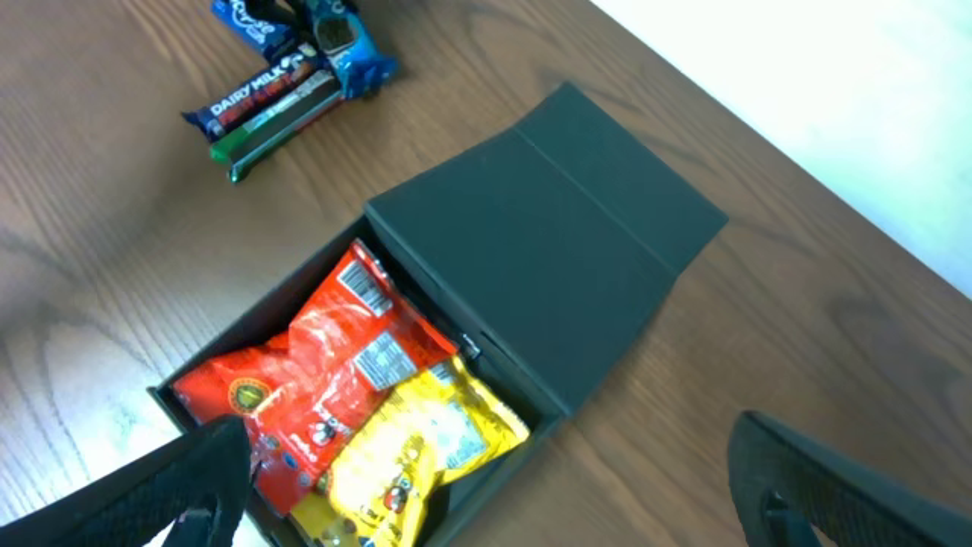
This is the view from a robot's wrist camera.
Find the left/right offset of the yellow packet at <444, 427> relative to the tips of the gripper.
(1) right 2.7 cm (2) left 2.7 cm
(2) left 2.7 cm
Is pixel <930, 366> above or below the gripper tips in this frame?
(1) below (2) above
(2) above
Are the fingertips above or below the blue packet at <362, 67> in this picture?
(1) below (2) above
(1) below
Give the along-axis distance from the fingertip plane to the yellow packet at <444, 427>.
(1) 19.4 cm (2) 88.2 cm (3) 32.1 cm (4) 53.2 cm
(1) 19.4 cm
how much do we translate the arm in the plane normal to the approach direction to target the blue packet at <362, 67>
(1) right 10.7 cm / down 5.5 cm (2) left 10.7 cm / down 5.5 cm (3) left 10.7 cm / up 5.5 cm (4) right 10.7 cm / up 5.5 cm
(3) left 10.7 cm / up 5.5 cm
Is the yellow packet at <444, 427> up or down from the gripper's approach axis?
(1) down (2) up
(1) down
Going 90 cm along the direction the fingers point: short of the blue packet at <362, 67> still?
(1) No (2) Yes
(1) No
